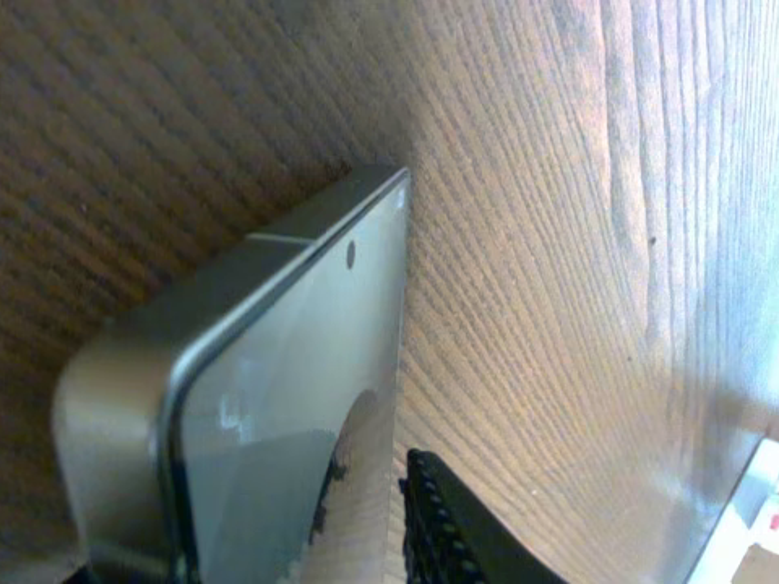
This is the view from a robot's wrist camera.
[request] Is it a move to the right to line the TCP up with the phone?
[reply] nope
